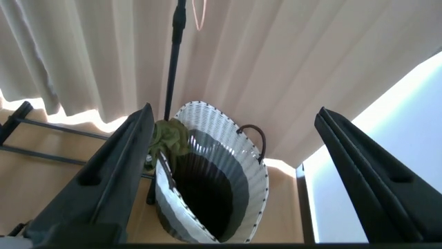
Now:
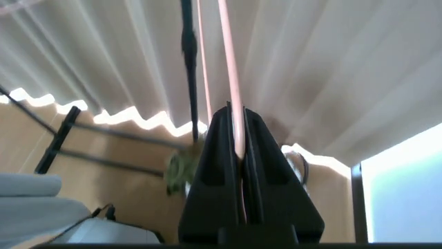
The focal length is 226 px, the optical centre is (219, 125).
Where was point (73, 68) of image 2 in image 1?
[39, 57]
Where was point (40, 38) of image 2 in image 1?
[12, 18]
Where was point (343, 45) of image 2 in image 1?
[285, 52]
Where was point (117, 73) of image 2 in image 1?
[87, 65]
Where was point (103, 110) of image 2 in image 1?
[60, 109]
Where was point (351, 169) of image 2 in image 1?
[295, 170]
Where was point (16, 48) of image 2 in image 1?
out of view
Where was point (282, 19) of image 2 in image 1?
[241, 25]
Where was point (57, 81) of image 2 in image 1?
[16, 69]
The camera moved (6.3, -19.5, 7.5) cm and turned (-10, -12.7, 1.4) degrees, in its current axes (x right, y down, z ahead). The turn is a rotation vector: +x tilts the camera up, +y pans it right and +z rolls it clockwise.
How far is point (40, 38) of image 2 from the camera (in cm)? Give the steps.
In image 1: (12, 18)
Lens distortion: small
With the camera's turn undone = (12, 18) rotated by (10, 12.7, -1.4) degrees = (73, -8)
Parallax in y = -8 - 38 = -46 px
Pixels from centre = -8 - 125 = -133 px
Depth = (focal length * move down - pixels from centre * move ahead) / parallax = (226 * (-19.5) - (-133) * 7.5) / (-46) = (-4407 - (-997.5)) / (-46) = -3409.5 / (-46) = 74.1 cm
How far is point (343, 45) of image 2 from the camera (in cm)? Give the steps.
In image 1: (285, 52)
Lens distortion: small
With the camera's turn undone = (285, 52) rotated by (10, 12.7, -1.4) degrees = (350, -8)
Parallax in y = -8 - 45 = -53 px
Pixels from centre = -8 - 125 = -133 px
Depth = (focal length * move down - pixels from centre * move ahead) / parallax = (226 * (-19.5) - (-133) * 7.5) / (-53) = (-4407 - (-997.5)) / (-53) = -3409.5 / (-53) = 64.3 cm
